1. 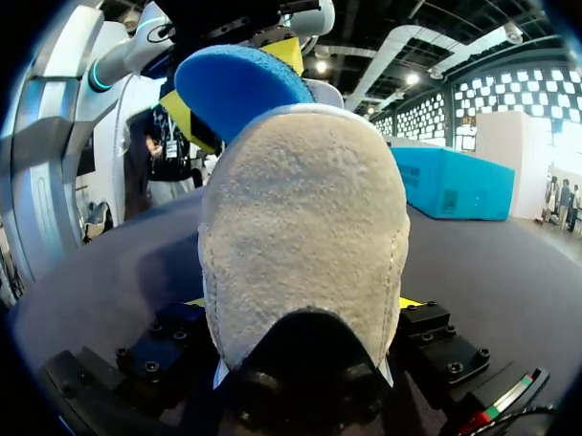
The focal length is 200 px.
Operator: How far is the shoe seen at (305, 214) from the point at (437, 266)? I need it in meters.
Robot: The shoe seen at (305, 214) and the point at (437, 266) sit about 0.208 m from each other.
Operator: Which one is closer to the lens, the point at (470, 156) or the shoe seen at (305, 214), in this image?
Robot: Weighing the point at (470, 156) against the shoe seen at (305, 214) for camera distance, the nearer is the shoe seen at (305, 214).
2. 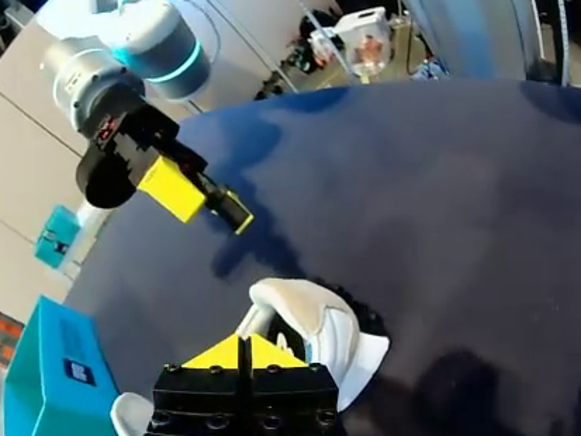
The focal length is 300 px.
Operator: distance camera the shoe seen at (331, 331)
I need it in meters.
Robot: The shoe seen at (331, 331) has a depth from the camera of 0.177 m.
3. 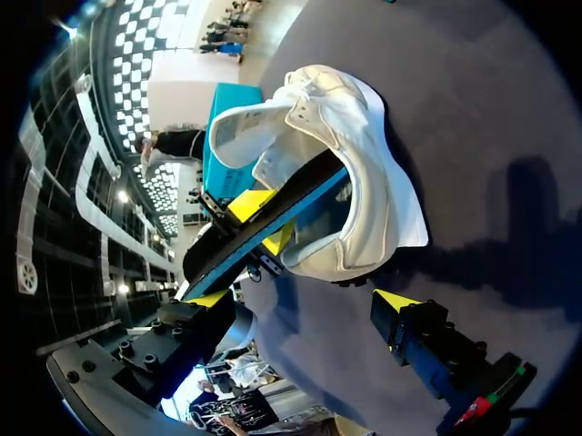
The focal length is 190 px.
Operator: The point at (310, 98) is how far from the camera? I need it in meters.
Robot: From the lens, the point at (310, 98) is about 0.140 m away.
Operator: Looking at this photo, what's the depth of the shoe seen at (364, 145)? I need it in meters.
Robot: Relative to the camera, the shoe seen at (364, 145) sits at a depth of 0.129 m.
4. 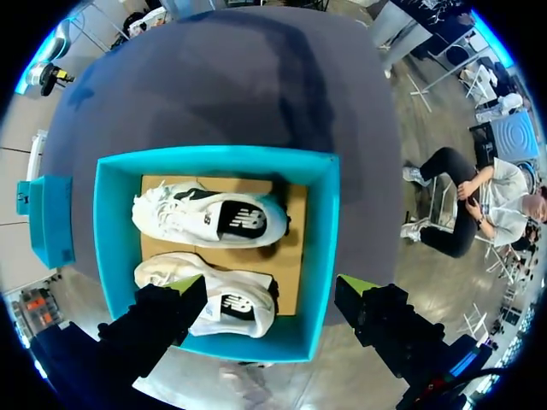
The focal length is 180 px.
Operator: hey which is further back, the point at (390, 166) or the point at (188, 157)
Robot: Checking the point at (390, 166) against the point at (188, 157), the farther from the camera turns out to be the point at (390, 166).
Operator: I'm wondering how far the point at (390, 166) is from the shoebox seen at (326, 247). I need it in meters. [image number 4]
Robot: The vector from the shoebox seen at (326, 247) to the point at (390, 166) has a length of 0.280 m.
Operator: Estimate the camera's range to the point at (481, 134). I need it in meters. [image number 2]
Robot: The point at (481, 134) is at a depth of 0.279 m.
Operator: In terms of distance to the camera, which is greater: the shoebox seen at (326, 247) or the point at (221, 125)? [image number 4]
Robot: Measured from the camera, the farther of the shoebox seen at (326, 247) and the point at (221, 125) is the point at (221, 125).
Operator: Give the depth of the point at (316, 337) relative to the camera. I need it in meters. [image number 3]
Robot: The estimated depth of the point at (316, 337) from the camera is 0.320 m.
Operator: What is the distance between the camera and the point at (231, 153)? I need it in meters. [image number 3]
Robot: Measured from the camera, the point at (231, 153) is 0.156 m away.
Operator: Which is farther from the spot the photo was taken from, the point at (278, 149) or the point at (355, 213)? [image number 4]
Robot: Seen from the camera, of the point at (278, 149) and the point at (355, 213) the further one is the point at (355, 213).
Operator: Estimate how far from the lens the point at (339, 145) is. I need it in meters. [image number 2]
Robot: The distance between the lens and the point at (339, 145) is 0.404 m.
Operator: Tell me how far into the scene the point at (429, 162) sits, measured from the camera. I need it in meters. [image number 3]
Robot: The z-distance from the camera to the point at (429, 162) is 0.143 m.
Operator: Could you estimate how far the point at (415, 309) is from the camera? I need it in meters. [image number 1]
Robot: Seen from the camera, the point at (415, 309) lies at a depth of 0.072 m.
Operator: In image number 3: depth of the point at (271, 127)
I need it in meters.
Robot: In camera coordinates, the point at (271, 127) has a depth of 0.151 m.
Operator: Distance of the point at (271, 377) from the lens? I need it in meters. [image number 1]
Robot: The photo places the point at (271, 377) at a depth of 0.042 m.
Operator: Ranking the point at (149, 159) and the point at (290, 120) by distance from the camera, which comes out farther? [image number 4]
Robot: Of the point at (149, 159) and the point at (290, 120), the more remote from the camera is the point at (290, 120).
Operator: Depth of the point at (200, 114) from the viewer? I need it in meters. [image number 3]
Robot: The distance from the camera to the point at (200, 114) comes out to 4.144 m.
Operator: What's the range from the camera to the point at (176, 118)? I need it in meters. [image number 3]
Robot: From where the picture was taken, the point at (176, 118) is about 3.888 m away.
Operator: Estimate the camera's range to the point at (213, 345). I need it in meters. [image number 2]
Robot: In camera coordinates, the point at (213, 345) has a depth of 0.331 m.
